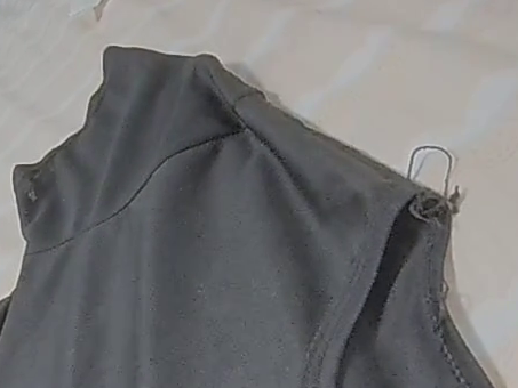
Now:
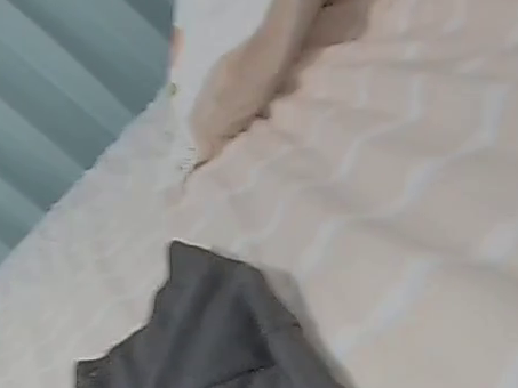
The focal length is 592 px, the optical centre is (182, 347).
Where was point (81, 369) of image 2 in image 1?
[21, 174]
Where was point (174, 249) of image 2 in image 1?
[109, 54]
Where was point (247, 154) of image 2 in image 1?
out of view
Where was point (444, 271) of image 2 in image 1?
[401, 37]
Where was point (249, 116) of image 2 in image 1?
out of view
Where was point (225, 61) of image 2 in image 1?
out of view
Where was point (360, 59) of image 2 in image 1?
out of view
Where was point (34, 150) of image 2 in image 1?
out of view
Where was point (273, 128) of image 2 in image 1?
out of view
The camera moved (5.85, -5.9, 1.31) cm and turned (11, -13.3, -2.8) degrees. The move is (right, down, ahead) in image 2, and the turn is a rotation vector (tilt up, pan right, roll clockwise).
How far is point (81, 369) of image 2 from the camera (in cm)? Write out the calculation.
In image 1: (21, 174)
Lens distortion: too large to triangulate
Depth by eye ≈ 41.1 cm
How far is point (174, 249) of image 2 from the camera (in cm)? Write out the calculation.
In image 1: (109, 54)
Lens distortion: too large to triangulate
Depth by eye ≈ 40.9 cm
